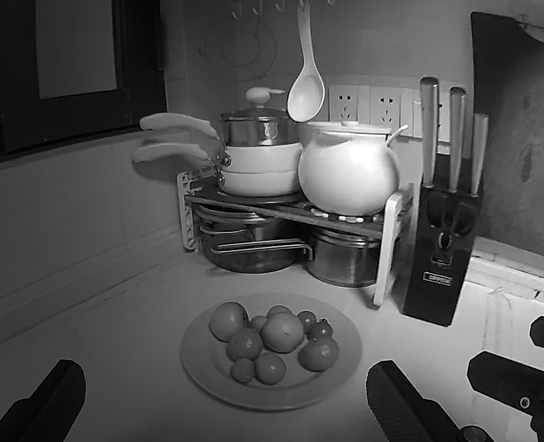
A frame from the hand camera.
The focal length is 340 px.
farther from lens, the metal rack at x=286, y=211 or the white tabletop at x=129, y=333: the metal rack
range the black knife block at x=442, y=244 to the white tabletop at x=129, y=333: 44.6 cm
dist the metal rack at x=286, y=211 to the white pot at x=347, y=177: 11.8 cm
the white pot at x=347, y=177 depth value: 45.8 cm
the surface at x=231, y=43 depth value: 61.4 cm
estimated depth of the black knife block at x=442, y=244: 42.7 cm
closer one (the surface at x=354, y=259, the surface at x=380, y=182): the surface at x=380, y=182
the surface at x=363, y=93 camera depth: 60.6 cm
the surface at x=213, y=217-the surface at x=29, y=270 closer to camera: the surface at x=29, y=270
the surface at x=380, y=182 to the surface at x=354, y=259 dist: 14.3 cm
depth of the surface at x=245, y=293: 53.7 cm
